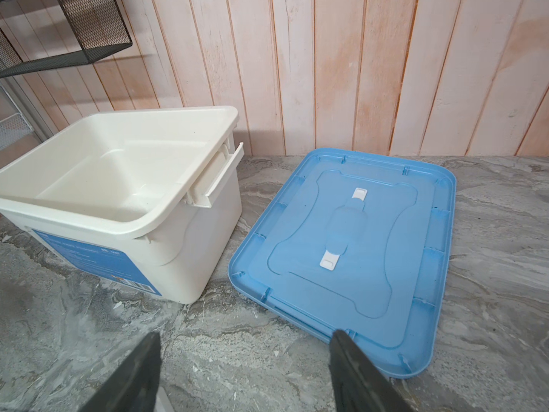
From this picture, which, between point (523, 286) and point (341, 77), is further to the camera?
point (341, 77)

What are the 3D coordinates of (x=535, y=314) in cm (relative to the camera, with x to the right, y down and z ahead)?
(26.7, 10.4, 29.9)

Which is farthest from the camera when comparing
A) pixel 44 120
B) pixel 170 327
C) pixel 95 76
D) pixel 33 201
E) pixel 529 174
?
pixel 44 120

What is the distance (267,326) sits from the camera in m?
0.31

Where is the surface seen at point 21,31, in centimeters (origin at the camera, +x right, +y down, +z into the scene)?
(-57.9, -37.6, 50.3)

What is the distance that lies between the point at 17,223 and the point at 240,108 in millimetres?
414

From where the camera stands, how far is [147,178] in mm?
489

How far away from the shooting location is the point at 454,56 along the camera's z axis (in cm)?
40.5

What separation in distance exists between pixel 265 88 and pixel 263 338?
40.5cm

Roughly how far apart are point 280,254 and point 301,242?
1.42 inches

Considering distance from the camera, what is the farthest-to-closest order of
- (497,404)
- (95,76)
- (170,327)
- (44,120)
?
(44,120) > (95,76) > (170,327) > (497,404)

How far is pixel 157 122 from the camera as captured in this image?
39.9cm

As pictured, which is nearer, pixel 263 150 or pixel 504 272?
pixel 504 272

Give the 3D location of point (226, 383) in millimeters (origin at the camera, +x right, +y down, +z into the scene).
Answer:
(-53, 179, 273)

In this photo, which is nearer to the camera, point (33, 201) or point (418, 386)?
point (418, 386)

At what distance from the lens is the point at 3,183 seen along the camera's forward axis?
32.0cm

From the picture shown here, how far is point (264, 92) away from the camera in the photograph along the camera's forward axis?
0.49 m

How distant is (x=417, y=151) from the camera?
506 millimetres

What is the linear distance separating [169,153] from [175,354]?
0.973ft

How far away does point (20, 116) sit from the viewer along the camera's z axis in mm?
527

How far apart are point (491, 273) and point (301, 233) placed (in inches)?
8.87

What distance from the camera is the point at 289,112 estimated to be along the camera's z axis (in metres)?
0.51

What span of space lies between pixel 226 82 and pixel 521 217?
19.88 inches
